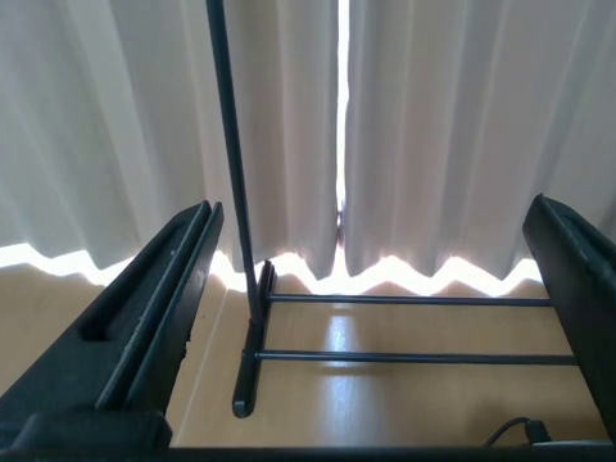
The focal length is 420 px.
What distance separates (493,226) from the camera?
96.7cm

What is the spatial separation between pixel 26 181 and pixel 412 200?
90.9cm

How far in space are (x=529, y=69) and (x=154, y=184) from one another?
0.82 metres

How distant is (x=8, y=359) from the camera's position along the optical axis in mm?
966

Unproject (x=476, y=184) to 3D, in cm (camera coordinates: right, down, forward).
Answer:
(38.3, -10.6, 92.2)

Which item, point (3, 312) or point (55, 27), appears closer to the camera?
point (55, 27)

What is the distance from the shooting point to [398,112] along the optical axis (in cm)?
83.5

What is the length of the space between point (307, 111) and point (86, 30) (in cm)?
43.1

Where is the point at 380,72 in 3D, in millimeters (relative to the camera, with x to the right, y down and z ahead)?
(139, -299, 783)

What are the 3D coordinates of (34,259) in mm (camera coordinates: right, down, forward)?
(-736, 78, 1200)

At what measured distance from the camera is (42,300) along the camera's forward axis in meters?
1.10

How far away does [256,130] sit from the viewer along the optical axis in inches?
35.24

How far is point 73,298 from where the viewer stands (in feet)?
3.59

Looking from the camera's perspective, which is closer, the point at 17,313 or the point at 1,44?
the point at 1,44

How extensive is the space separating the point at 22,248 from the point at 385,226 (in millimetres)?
973

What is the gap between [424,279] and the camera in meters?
1.06

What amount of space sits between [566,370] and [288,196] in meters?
0.72

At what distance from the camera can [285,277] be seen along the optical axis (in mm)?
1112

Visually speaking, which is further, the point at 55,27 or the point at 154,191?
the point at 154,191

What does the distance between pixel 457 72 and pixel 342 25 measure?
0.22m

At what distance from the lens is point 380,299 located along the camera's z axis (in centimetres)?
101.9
